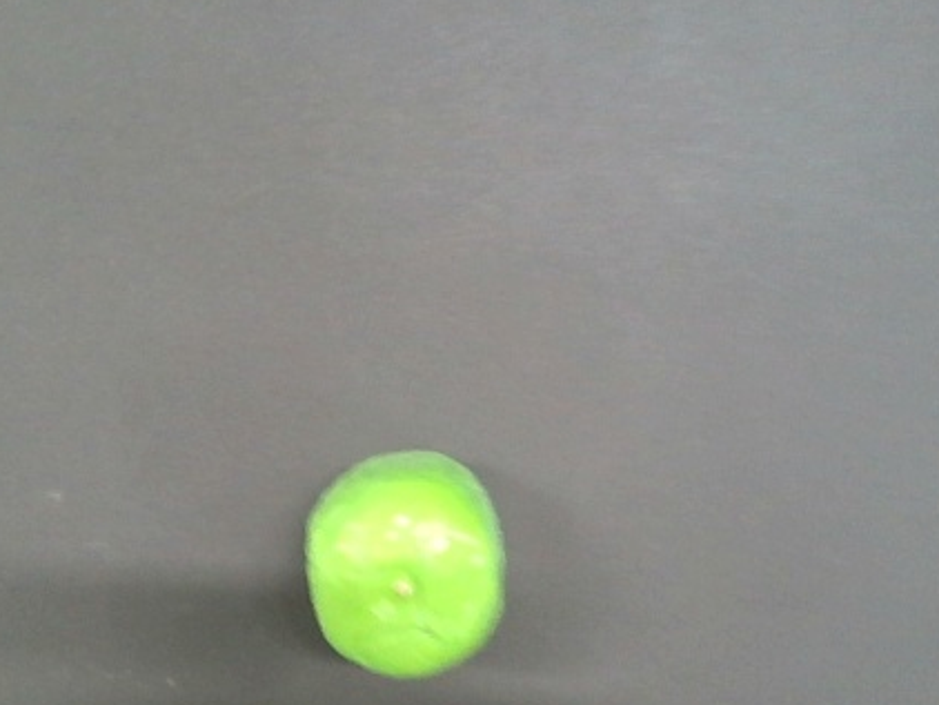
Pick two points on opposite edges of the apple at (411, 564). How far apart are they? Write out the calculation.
Real size ≈ 6.2 cm
Edges: (305, 564), (503, 564)
Size in pixels = 503 − 305 = 198 px
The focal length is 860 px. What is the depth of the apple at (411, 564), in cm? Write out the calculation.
Depth = focal length × real size / size in pixels = 860 × 6.2 / 198 = 26.9 cm
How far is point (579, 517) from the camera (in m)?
0.326
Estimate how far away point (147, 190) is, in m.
0.317
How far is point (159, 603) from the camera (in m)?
0.334
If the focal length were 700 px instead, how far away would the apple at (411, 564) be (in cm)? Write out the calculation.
Depth = focal length × real size / size in pixels = 700 × 6.2 / 198 = 21.9 cm
